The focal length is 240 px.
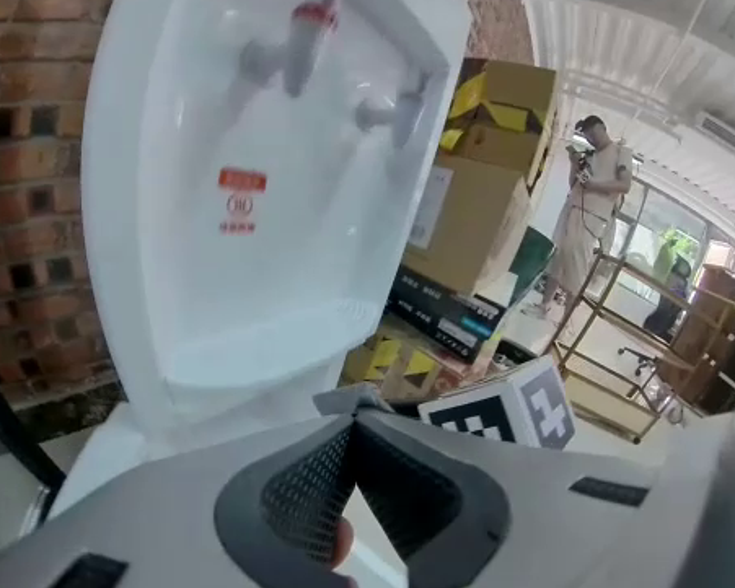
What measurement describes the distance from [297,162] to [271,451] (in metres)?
0.185

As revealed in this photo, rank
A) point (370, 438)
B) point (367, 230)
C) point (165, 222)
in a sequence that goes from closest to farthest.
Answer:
point (370, 438)
point (165, 222)
point (367, 230)

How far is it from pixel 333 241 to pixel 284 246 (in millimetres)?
57

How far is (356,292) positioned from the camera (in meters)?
0.300

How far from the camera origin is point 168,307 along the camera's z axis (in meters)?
0.137

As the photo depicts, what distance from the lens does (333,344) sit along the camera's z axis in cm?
24.9

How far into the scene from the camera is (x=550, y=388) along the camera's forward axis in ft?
0.466

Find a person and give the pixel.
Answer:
[594,196]

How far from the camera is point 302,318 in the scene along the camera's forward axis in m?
0.254

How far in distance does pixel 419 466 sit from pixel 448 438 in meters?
0.017

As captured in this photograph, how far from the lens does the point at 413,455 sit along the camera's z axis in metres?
0.069

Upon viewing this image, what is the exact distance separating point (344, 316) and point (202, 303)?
0.157 metres

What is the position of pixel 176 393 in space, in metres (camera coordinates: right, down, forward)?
(-0.137, 0.074, 0.145)

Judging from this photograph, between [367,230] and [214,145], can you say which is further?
[367,230]

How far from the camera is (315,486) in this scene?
7.3 centimetres

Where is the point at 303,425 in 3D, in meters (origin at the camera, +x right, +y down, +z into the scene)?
(-0.024, 0.052, 0.088)

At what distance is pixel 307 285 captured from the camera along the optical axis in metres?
0.244

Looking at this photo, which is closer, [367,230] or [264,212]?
[264,212]
